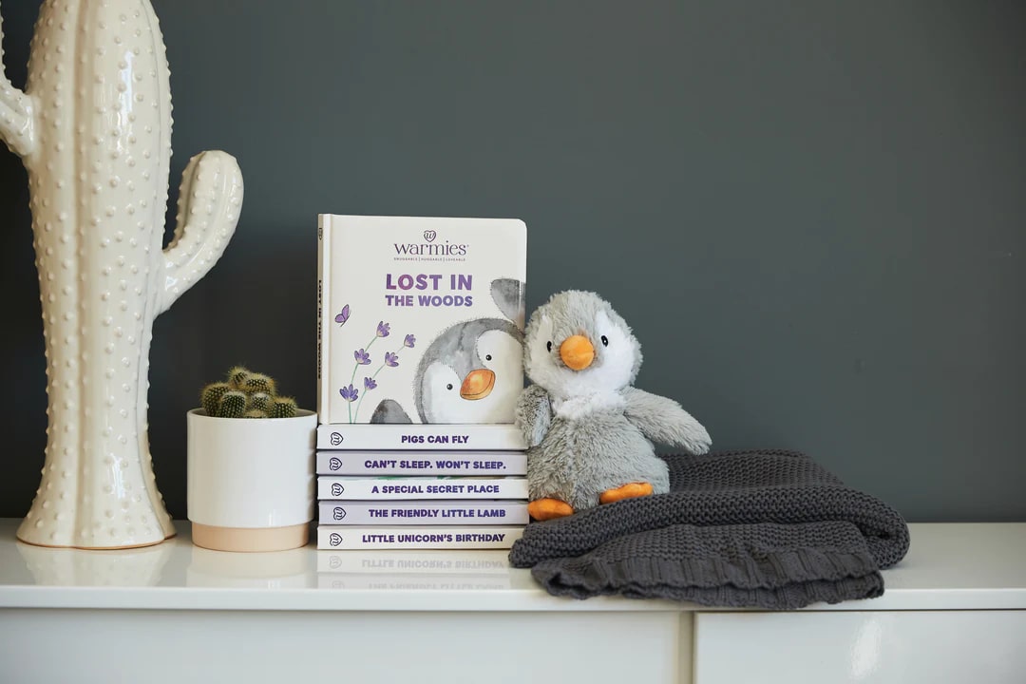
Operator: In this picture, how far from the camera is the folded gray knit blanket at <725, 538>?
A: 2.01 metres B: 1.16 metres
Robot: B: 1.16 metres
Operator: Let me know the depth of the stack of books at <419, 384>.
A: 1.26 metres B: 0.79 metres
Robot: A: 1.26 metres
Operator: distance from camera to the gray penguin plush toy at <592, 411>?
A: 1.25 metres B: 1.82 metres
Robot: A: 1.25 metres
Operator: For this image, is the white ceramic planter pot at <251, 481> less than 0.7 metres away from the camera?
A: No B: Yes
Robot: A: No
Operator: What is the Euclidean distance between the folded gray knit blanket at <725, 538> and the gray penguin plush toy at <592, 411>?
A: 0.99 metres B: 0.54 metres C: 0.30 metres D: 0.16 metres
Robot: D: 0.16 metres
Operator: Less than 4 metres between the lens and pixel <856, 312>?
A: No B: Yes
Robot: B: Yes
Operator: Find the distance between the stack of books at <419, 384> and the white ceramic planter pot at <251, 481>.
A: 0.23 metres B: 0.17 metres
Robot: B: 0.17 metres
